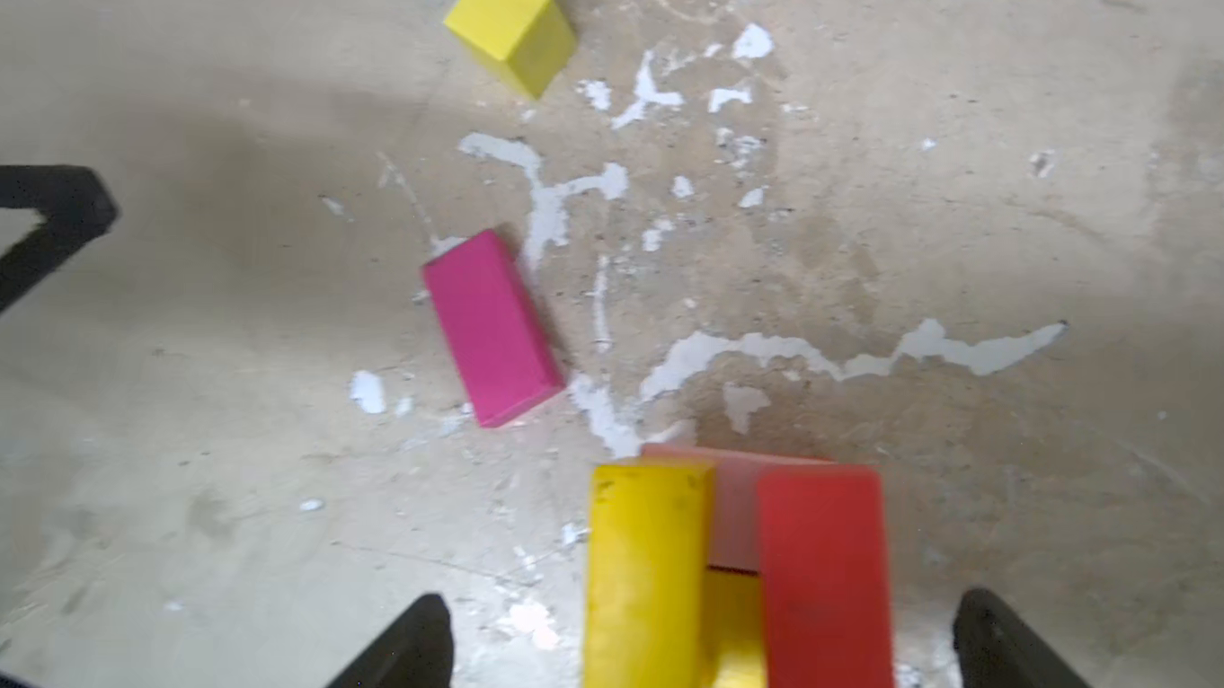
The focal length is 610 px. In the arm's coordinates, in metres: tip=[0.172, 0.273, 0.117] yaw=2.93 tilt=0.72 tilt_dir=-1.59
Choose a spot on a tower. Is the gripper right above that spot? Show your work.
Tower: at (829, 616)
Spot straight below the gripper: (737, 552)
Offset right in the picture ≈ 0.023 m
Offset up in the picture ≈ -0.009 m
Picture right, in the arm's axes = (cos(yaw), sin(yaw)) = (cos(2.93), sin(2.93)) = (-0.978, 0.210)
Picture up, in the arm's axes = (-sin(yaw), cos(yaw)) = (-0.210, -0.978)
Move = offset right * picture right + offset up * picture up = 0.023 * (-0.978, 0.210) + (-0.009) * (-0.210, -0.978) = (-0.021, 0.014) m
Goal = tip + move = (0.172, 0.273) + (-0.021, 0.014) = (0.151, 0.287) m
Distance to move = sqrt((-0.021)^2 + 0.014^2) = 0.025 m
Lined up (within 0.02 m)? 0.025 >= 0.02, so no
